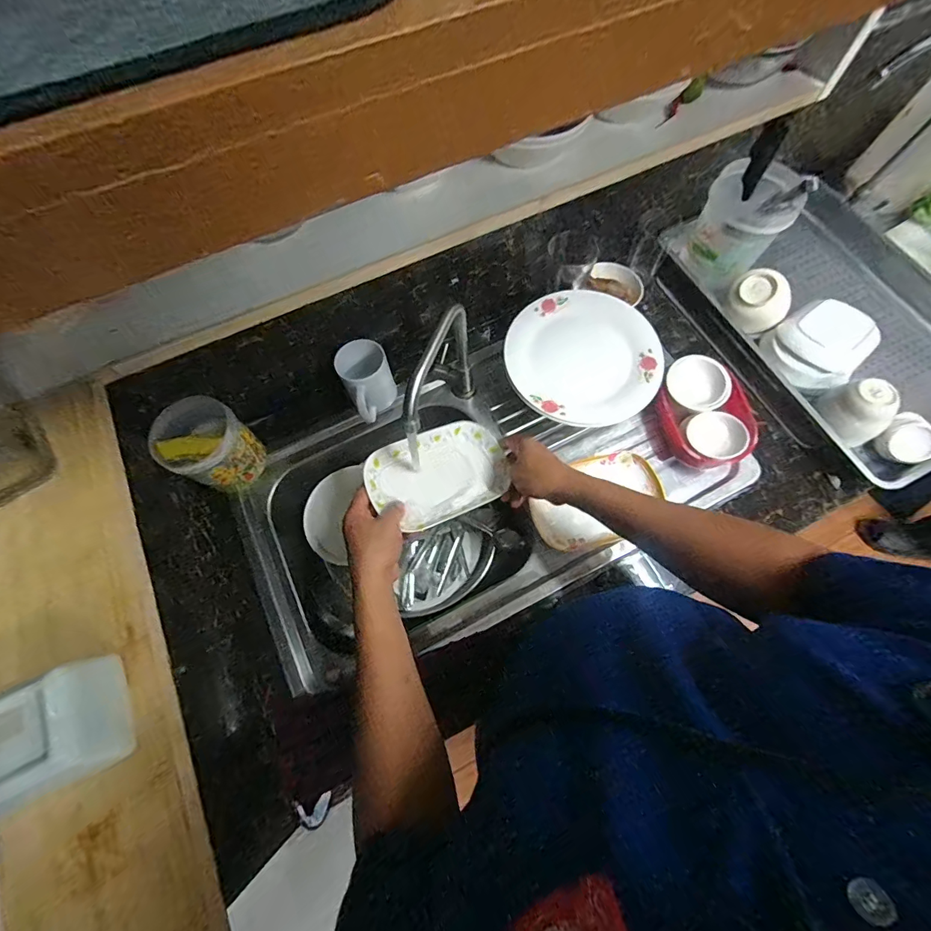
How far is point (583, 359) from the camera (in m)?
0.656
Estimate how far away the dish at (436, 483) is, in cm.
62.0
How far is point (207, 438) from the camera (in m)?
0.588
